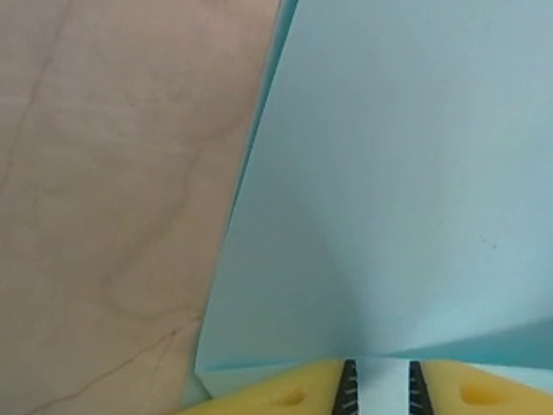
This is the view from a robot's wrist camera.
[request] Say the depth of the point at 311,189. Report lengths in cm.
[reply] Its depth is about 8.2 cm.
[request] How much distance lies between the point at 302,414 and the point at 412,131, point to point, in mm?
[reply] Roughly 38 mm.
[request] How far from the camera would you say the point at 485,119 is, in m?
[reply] About 0.099 m.
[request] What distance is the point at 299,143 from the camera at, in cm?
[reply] 7.8 cm or so.
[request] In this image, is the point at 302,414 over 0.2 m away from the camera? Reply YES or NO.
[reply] NO
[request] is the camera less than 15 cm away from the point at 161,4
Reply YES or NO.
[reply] YES
